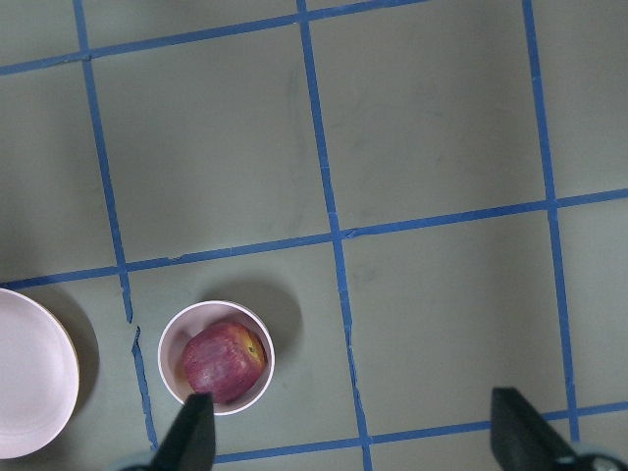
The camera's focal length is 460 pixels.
Prompt: Estimate how far from the lens the surface at x=333, y=62 is.
1) 49.1 centimeters
2) 80.4 centimeters
3) 215.3 centimeters
4) 131.5 centimeters
Response: 1

Prompt: Need depth of the surface at x=519, y=359 from the camera.
1) 107.1 centimeters
2) 51.1 centimeters
Response: 2

Prompt: Depth reading at the surface at x=222, y=219?
1) 192.6 centimeters
2) 99.1 centimeters
3) 26.2 centimeters
4) 51.0 centimeters
Response: 4

Prompt: How far do you reckon the surface at x=123, y=239 is from the surface at x=142, y=305?
1) 29.3 centimeters
2) 15.1 centimeters
3) 4.0 centimeters
4) 7.8 centimeters
Response: 4

